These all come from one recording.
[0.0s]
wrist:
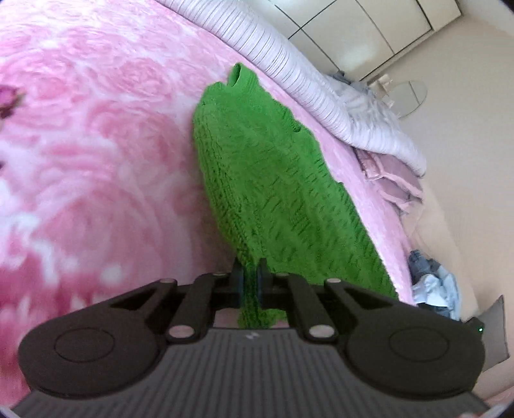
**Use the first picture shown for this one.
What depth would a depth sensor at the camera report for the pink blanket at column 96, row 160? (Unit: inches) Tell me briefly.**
The pink blanket at column 96, row 160 sits about 6.1in away.

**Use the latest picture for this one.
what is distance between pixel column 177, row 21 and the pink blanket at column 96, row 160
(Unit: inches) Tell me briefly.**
Straight line: 20.8in.

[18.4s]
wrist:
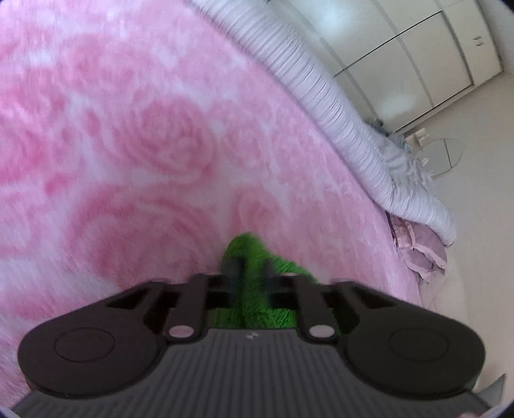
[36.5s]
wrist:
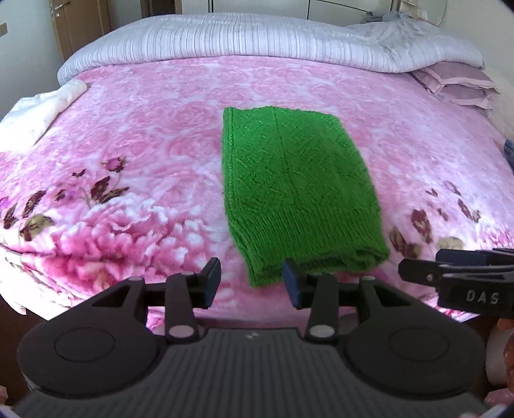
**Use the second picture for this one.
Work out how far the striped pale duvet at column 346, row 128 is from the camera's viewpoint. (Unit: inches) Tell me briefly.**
Its depth is about 24.2in.

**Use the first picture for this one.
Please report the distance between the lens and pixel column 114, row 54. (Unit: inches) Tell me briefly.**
It's roughly 9.3in from the lens.

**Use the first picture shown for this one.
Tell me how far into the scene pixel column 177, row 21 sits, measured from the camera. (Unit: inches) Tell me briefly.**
Estimated at 17.6in.

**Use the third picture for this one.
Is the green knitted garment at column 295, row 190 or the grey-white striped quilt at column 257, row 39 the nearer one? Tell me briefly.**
Going with the green knitted garment.

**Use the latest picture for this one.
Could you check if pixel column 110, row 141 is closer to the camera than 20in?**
yes

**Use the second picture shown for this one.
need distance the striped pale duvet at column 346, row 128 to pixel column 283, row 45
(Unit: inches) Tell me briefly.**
Best guess: 11.3in.

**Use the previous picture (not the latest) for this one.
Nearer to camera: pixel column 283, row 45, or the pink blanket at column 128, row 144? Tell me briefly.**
The pink blanket at column 128, row 144, by the look of it.

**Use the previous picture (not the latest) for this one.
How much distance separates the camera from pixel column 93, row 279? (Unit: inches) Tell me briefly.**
About 3.8in.

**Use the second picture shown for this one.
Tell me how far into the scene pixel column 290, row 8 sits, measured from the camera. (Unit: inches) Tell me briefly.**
I'd say 46.4in.

